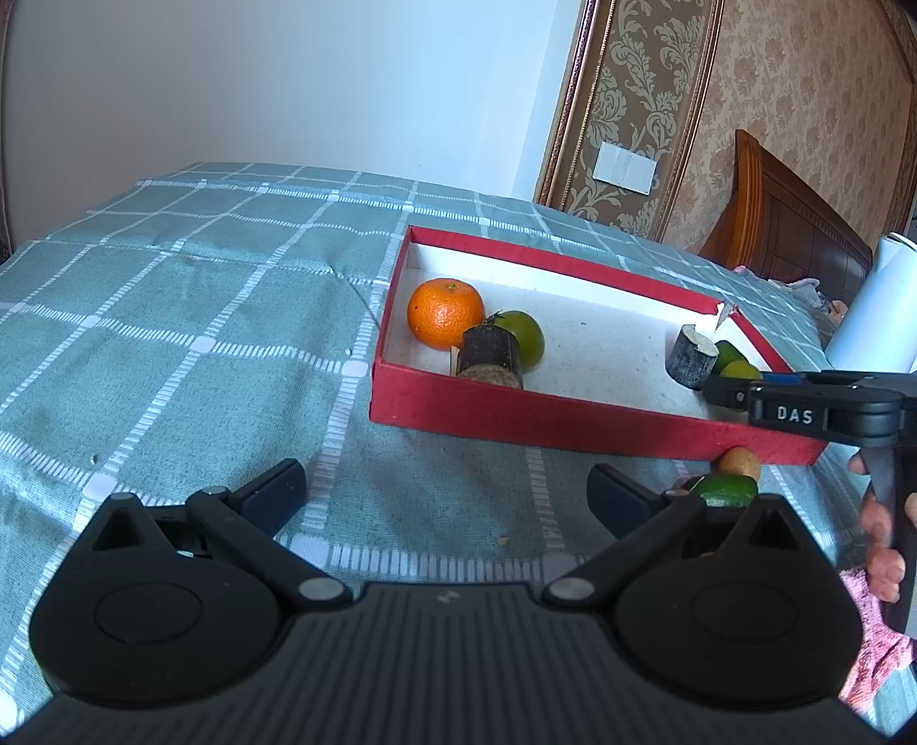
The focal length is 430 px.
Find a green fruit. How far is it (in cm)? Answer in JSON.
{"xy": [724, 490], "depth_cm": 15.9}
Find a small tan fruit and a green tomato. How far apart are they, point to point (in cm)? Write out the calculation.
Small tan fruit: at (740, 460), depth: about 18.3 cm
Green tomato: at (523, 340), depth: about 22.1 cm
Gap in the image plane: about 13.2 cm
Depth gap = 22.1 - 18.3 = 3.8 cm
Distance = sqrt(gap in the image plane^2 + depth gap^2) = sqrt(13.2^2 + 3.8^2) = 13.7 cm
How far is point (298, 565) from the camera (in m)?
0.067
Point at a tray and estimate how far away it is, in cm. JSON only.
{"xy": [516, 410], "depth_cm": 18.1}
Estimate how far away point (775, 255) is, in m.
1.056
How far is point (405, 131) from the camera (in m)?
0.777
